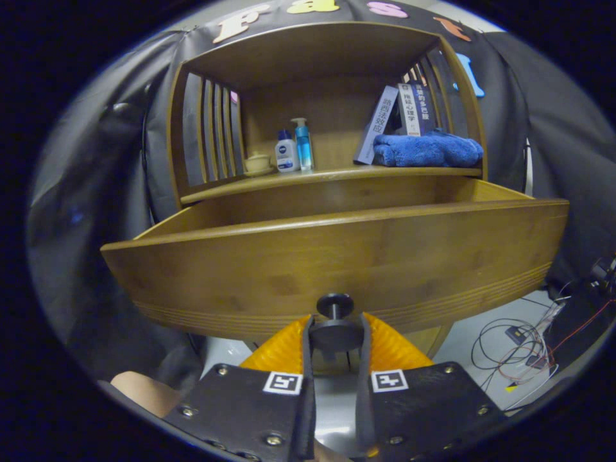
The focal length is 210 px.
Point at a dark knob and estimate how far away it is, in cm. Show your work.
Location: (335, 305)
Endpoints: (316, 306), (353, 306)
Apparent span = 353 - 316 = 37 px
True span ~ 2.7 cm
Distance = focal length * true span / apparent span = 210 * 2.7 / 37 = 15.3 cm
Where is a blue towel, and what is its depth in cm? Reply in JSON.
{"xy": [437, 149], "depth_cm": 26.4}
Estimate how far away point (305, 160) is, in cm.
54.3
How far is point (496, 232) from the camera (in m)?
0.137
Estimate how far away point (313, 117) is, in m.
0.543
